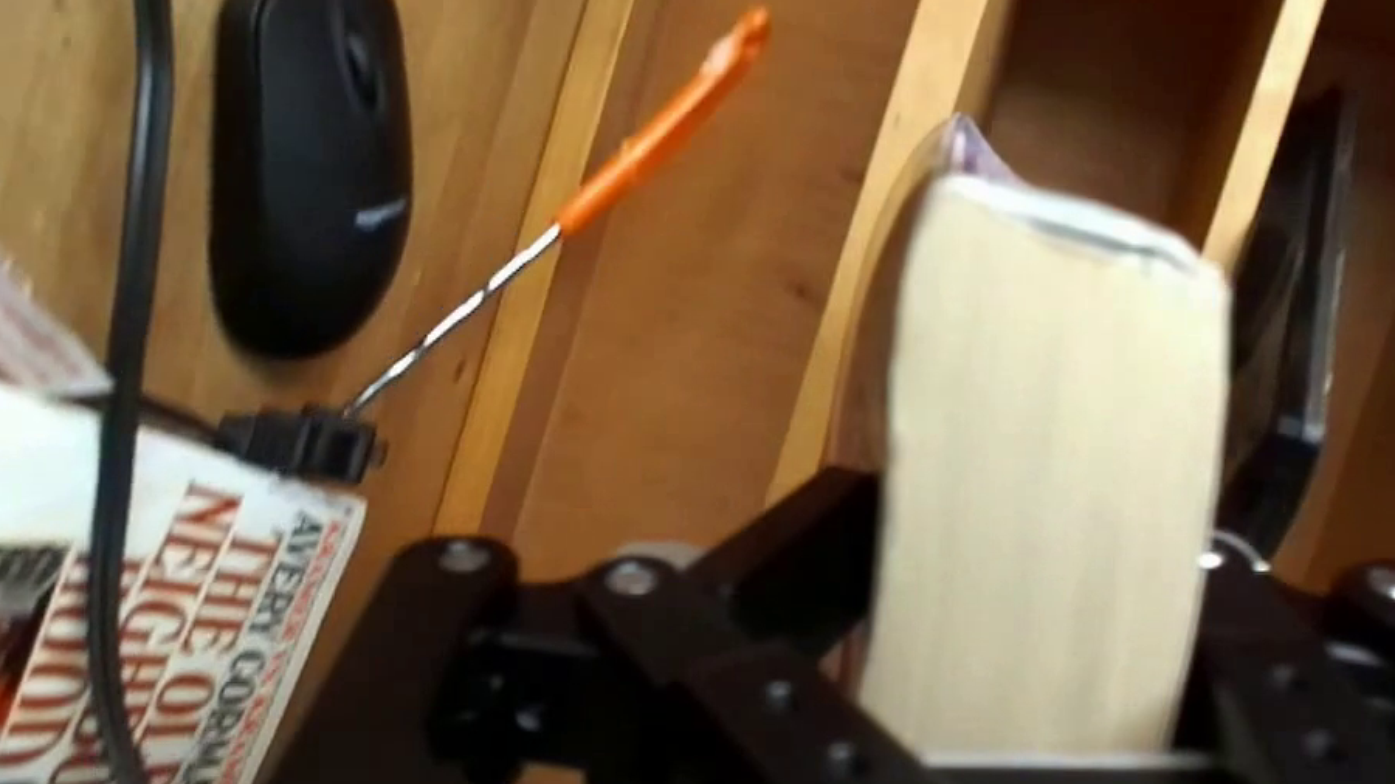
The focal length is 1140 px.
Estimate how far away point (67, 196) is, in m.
0.242
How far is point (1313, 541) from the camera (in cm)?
41.4
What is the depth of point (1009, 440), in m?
0.130
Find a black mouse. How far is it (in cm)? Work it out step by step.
Location: (313, 129)
Endpoints: (213, 156), (411, 163)
Size in pixels = √((411 − 213)² + (163 − 156)²) = 198 px
Physical size ≈ 5.1 cm
Distance = focal length × physical size / size in pixels = 1140 × 5.1 / 198 = 29.4 cm
